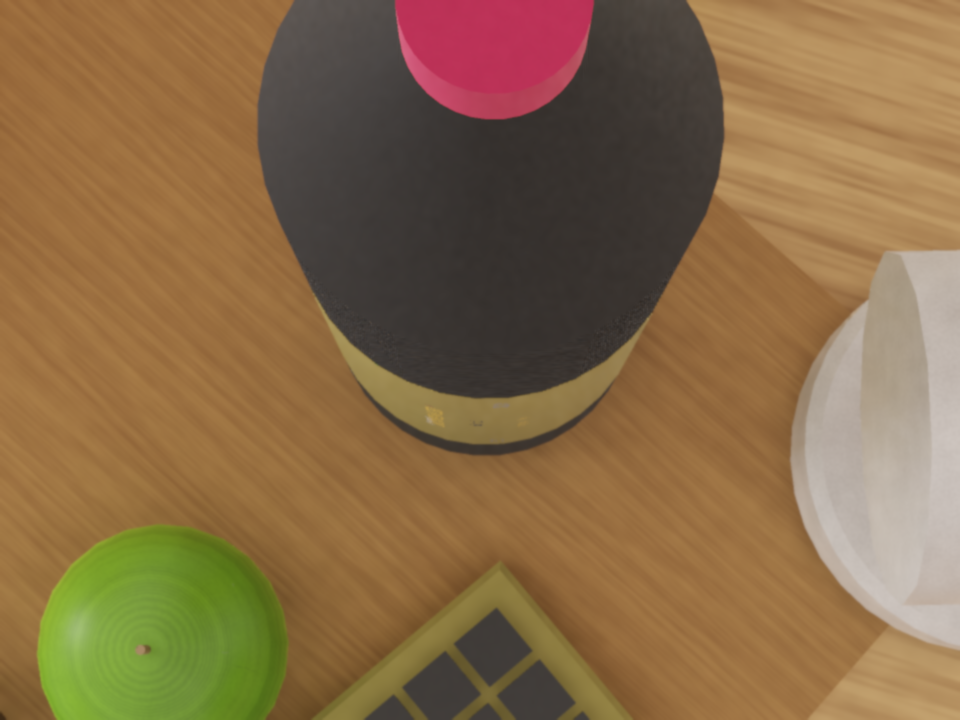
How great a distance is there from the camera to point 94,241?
2.067 feet

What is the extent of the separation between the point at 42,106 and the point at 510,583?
201mm

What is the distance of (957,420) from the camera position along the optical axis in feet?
1.56

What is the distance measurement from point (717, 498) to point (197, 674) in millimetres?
164

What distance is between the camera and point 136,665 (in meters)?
0.55

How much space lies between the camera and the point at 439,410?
0.51m

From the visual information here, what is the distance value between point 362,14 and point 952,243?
315 millimetres

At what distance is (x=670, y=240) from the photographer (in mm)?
388

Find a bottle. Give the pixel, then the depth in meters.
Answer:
(489,196), 0.355 meters

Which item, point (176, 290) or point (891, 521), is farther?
point (176, 290)

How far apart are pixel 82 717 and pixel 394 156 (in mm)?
258

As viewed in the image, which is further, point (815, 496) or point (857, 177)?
point (857, 177)

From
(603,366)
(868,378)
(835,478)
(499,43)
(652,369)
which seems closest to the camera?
(499,43)

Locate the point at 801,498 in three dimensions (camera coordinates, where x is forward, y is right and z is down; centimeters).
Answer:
(60.8, 9.2, 4.0)

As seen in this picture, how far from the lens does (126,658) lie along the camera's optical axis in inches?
21.75

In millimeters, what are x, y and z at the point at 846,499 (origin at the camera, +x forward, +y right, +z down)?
(586, 102, 39)

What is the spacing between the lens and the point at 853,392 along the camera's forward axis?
590mm

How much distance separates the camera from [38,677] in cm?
61.4
